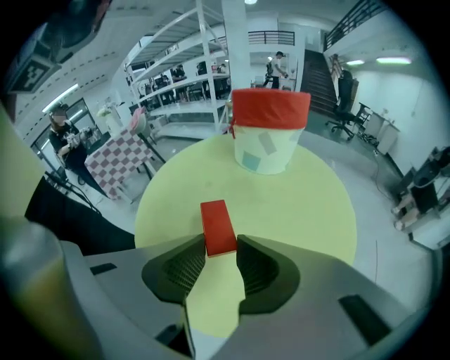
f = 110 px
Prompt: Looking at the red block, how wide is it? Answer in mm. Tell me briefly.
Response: Best guess: 35 millimeters.

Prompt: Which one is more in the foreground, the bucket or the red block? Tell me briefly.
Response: Going with the red block.

